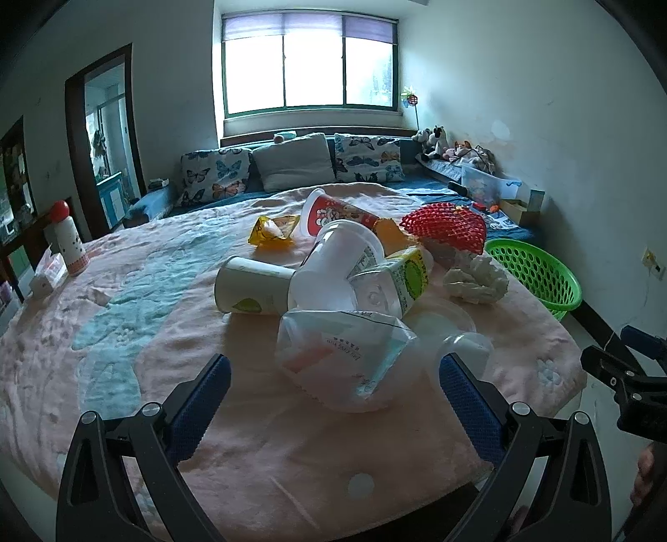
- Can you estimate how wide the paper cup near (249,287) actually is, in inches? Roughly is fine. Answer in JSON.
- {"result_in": 2}
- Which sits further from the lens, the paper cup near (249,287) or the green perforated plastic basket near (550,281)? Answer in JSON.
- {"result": "green perforated plastic basket"}
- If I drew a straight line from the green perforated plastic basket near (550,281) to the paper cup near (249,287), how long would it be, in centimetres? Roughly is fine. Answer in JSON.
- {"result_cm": 68}
